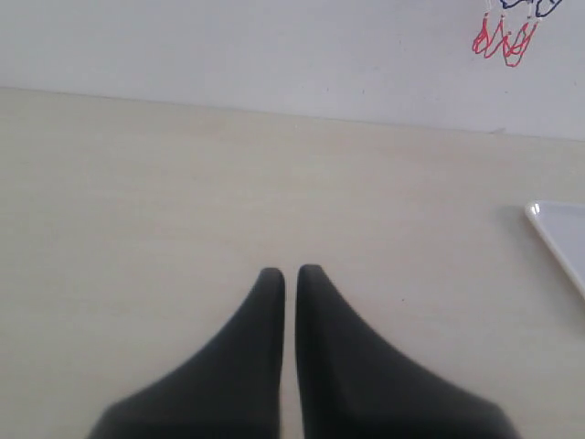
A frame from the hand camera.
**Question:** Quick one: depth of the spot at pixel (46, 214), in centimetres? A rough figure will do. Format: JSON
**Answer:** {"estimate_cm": 43}

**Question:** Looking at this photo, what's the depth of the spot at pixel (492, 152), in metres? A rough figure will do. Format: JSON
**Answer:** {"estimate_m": 0.65}

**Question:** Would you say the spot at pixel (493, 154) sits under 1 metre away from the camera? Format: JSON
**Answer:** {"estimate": true}

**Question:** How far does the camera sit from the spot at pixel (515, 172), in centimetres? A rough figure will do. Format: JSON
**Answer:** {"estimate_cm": 61}

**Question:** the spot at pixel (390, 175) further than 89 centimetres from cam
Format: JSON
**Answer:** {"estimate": false}

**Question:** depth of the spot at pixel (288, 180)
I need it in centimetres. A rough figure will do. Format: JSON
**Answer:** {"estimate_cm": 53}

